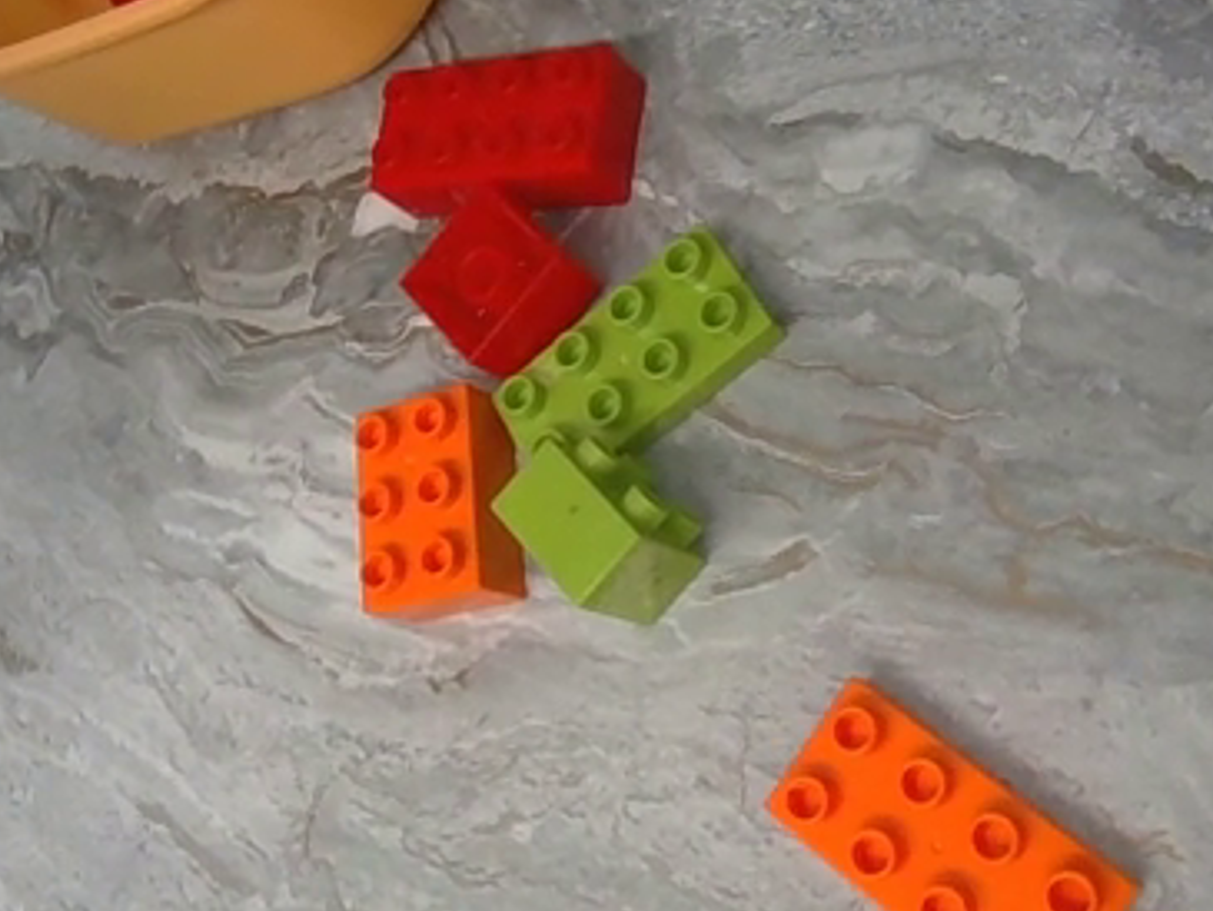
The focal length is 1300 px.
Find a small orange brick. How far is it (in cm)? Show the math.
Location: (437, 493)
Endpoints: (424, 394), (446, 612)
Size in the image = √((446 - 424)² + (612 - 394)²) = 219 px
Actual size ≈ 4.9 cm
Distance = focal length · actual size / size in the image = 1300 · 4.9 / 219 = 29.1 cm
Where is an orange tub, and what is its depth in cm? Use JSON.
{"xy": [61, 51], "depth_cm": 30.7}
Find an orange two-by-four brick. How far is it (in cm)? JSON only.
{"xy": [952, 852], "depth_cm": 23.3}
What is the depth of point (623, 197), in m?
0.304
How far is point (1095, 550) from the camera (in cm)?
24.4
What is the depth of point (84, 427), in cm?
37.3
